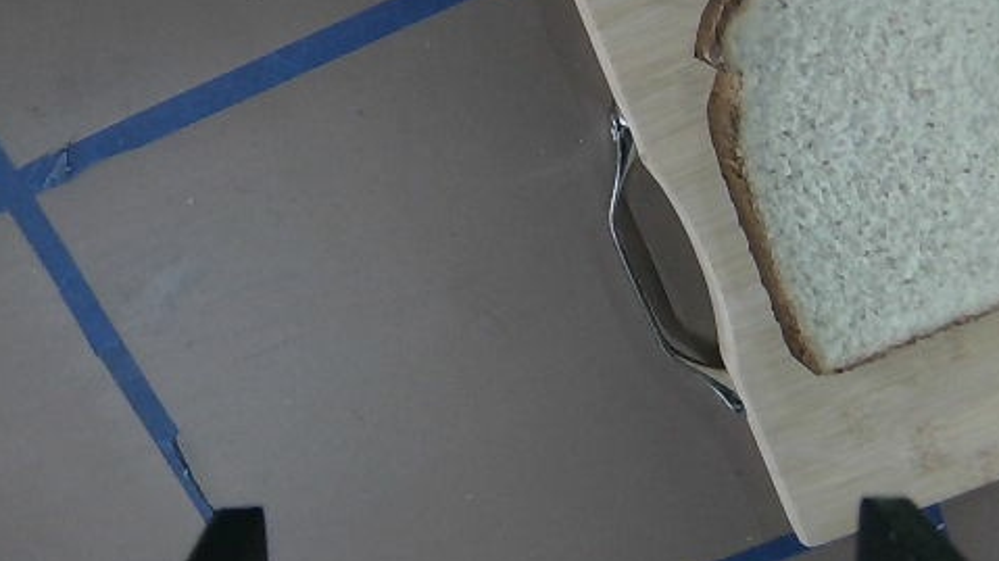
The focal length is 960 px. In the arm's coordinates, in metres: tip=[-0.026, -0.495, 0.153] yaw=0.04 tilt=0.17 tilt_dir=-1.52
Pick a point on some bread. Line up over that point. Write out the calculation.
Bread: at (908, 142)
Going straight down, the gripper lands at: (519, 222)
Gap right in the image: about 0.113 m
Gap up in the image: about 0.030 m
Image right, in the arm's axes = (cos(yaw), sin(yaw)) = (cos(0.04), sin(0.04)) = (0.999, 0.040)
Image up, in the arm's axes = (-sin(yaw), cos(yaw)) = (-0.040, 0.999)
Move = gap right * image right + gap up * image up = 0.113 * (0.999, 0.040) + 0.030 * (-0.040, 0.999) = (0.112, 0.034) m
Target = tip + move = (-0.026, -0.495) + (0.112, 0.034) = (0.086, -0.461) m
Distance to move = sqrt(0.112^2 + 0.034^2) = 0.117 m
Lined up before the move (within 0.02 m)? 0.117 >= 0.02, so no
